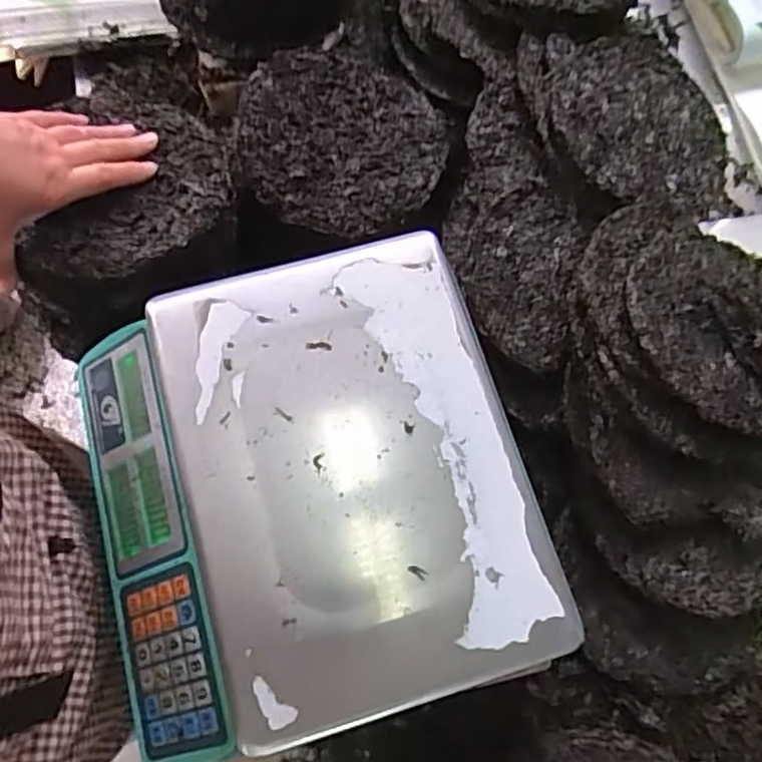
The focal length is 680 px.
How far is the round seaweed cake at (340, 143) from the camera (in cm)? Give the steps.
Opposite edges: (233, 145), (449, 145)
True span ≈ 20.6 cm
Apparent span = 449 - 233 = 216 px
Distance from the camera = focal length × true span / apparent span = 680 × 20.6 / 216 = 64.9 cm
